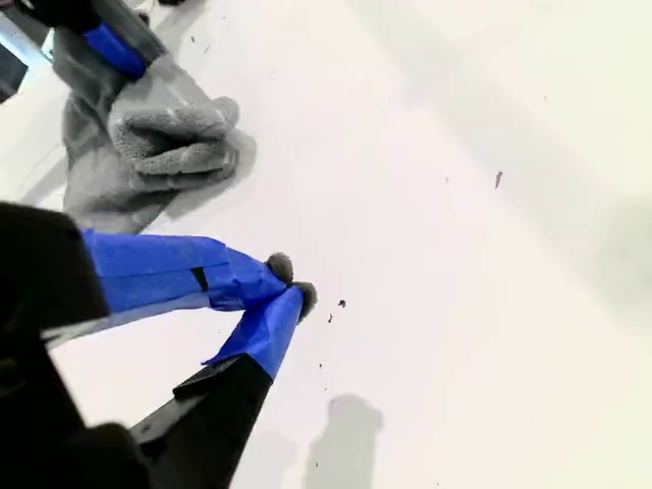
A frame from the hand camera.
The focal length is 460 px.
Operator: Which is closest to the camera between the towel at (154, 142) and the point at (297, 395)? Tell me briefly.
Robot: The nearer one is the point at (297, 395).
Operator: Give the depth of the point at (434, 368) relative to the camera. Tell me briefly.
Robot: Estimated at 168 mm.
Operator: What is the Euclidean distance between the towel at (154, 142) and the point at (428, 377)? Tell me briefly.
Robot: I'd say 197 mm.
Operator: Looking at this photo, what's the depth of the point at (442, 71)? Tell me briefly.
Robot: The depth is 238 mm.
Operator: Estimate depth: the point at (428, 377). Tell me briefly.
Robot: Maybe 167 mm.
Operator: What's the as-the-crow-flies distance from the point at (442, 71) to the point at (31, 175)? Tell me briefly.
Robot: Best guess: 350 mm.
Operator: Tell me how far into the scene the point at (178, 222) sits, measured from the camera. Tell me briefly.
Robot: Roughly 275 mm.
